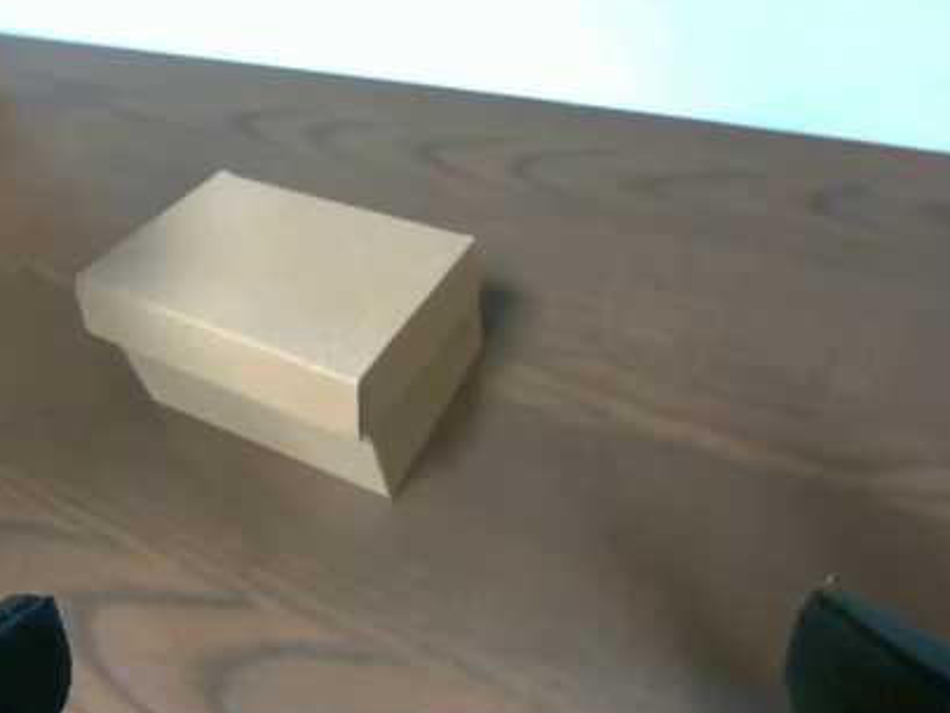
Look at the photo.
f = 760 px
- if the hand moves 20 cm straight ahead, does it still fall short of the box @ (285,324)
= Yes
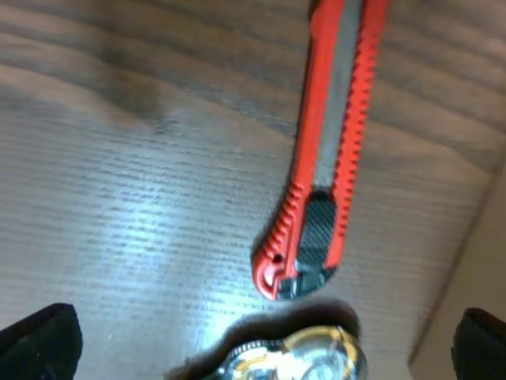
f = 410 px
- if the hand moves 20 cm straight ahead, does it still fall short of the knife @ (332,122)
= No
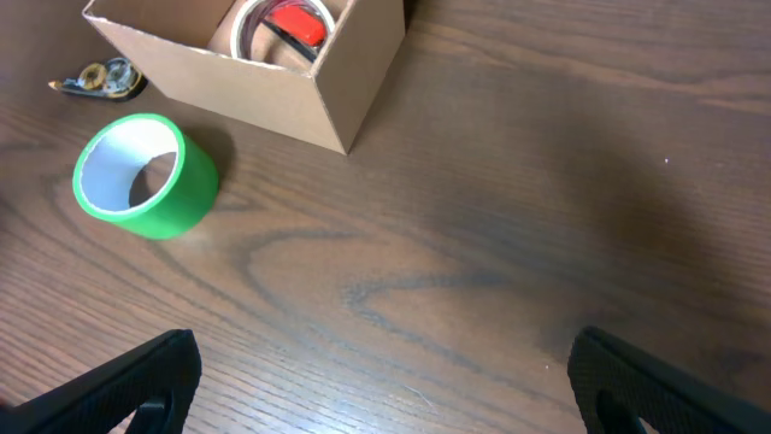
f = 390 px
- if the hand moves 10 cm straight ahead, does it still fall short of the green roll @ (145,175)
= Yes
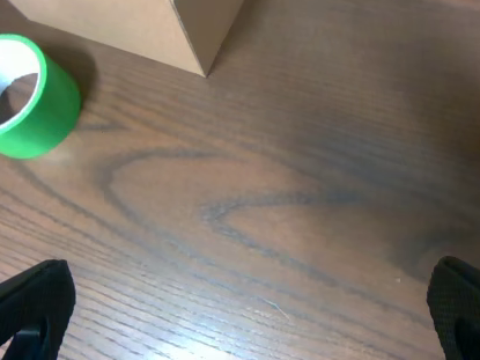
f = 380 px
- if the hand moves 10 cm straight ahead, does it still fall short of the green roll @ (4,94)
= Yes
